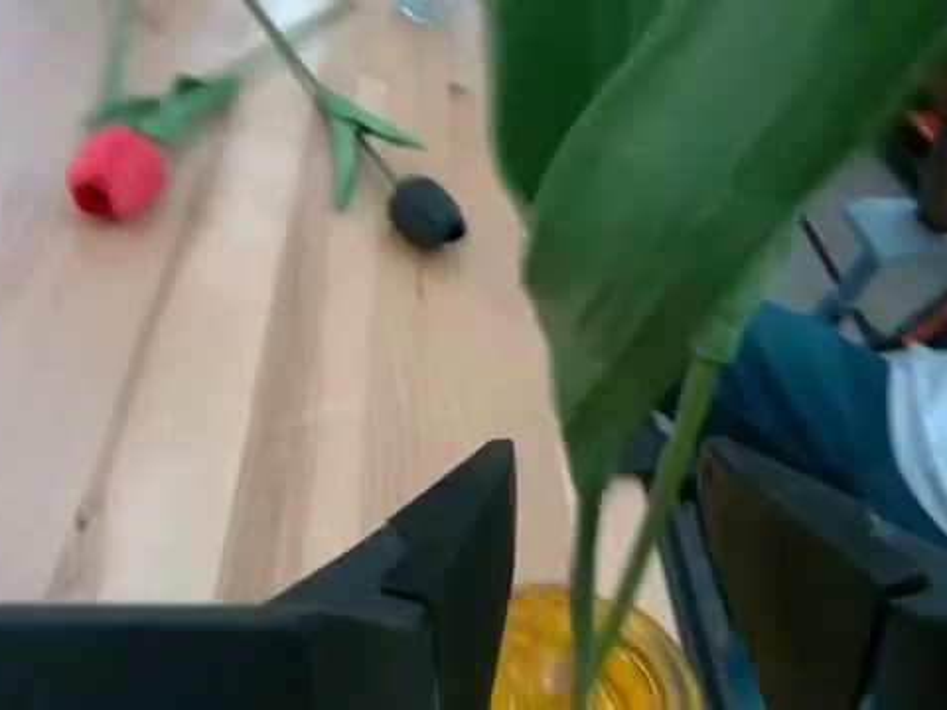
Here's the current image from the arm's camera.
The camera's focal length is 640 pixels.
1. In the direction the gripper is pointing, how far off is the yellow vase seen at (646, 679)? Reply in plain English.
Estimated 2.9cm.
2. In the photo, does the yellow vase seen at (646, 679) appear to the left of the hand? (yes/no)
no
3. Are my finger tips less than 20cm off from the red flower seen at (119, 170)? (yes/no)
no
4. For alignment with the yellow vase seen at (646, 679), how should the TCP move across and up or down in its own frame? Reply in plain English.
The gripper should go 1.6cm right and 7.7cm down.
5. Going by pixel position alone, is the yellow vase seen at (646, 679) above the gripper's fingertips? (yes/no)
No.
